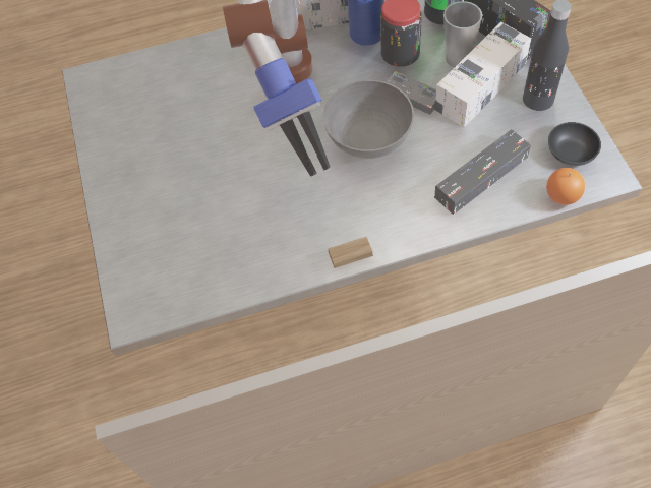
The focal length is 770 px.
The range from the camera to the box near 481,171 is 1.34 meters.
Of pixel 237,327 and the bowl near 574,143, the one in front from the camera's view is the bowl near 574,143.
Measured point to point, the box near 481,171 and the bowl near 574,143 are 0.20 meters apart.
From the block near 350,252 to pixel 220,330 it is 0.82 meters.
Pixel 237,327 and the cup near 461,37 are 0.98 meters apart.
